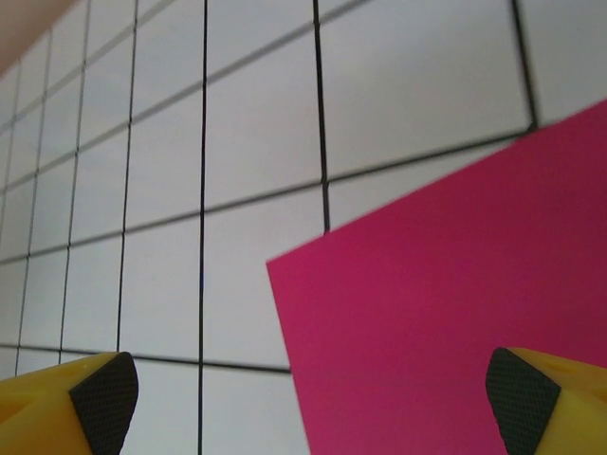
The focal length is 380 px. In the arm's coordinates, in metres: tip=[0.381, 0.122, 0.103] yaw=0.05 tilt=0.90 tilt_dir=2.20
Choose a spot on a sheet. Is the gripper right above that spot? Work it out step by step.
Sheet: pixel (455, 313)
Spot straight below the gripper: (426, 350)
Gap right in the picture ≈ 0.015 m
Gap up in the picture ≈ 0.015 m
Picture right, in the arm's axes = (cos(yaw), sin(yaw)) = (cos(0.05), sin(0.05)) = (0.999, 0.050)
Picture up, in the arm's axes = (-sin(yaw), cos(yaw)) = (-0.050, 0.999)
Move = gap right * picture right + gap up * picture up = 0.015 * (0.999, 0.050) + 0.015 * (-0.050, 0.999) = (0.014, 0.016) m
Goal = tip + move = (0.381, 0.122) + (0.014, 0.016) = (0.395, 0.138) m
Length of the move = sqrt(0.014^2 + 0.016^2) = 0.021 m
Lined up (within 0.02 m)? 0.021 >= 0.02, so no
